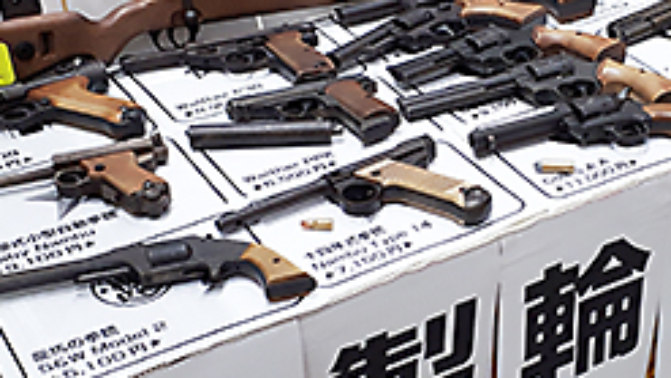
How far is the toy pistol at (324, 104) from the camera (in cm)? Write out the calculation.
Edges: (231, 100), (395, 130)
Actual size ≈ 18.4 cm
Apparent size = √((395 − 231)² + (130 − 100)²) = 167 px
Focal length ≈ 1060 px
Distance = focal length × actual size / apparent size = 1060 × 18.4 / 167 = 116.8 cm
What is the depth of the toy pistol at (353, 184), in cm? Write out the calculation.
Edges: (215, 220), (491, 211)
Actual size ≈ 25.9 cm
Apparent size = √((491 − 215)² + (220 − 211)²) = 276 px
Distance = focal length × actual size / apparent size = 1060 × 25.9 / 276 = 99.5 cm
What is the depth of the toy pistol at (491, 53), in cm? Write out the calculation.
Edges: (390, 74), (615, 39)
Actual size ≈ 27.7 cm
Apparent size = √((615 − 390)² + (74 − 39)²) = 228 px
Distance = focal length × actual size / apparent size = 1060 × 27.7 / 228 = 128.8 cm
